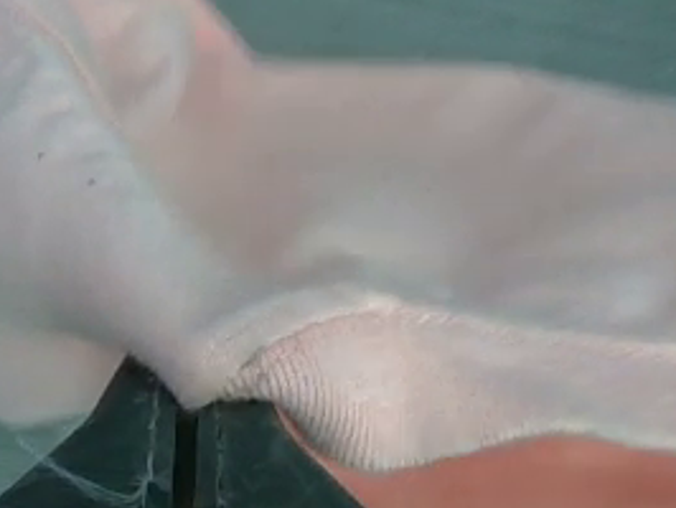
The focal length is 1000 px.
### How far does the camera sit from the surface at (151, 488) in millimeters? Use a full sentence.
The distance between the lens and the surface at (151, 488) is 90 millimetres.

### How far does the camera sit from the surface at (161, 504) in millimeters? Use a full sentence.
The distance between the lens and the surface at (161, 504) is 89 millimetres.

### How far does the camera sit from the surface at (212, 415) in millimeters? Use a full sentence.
The distance between the lens and the surface at (212, 415) is 113 millimetres.

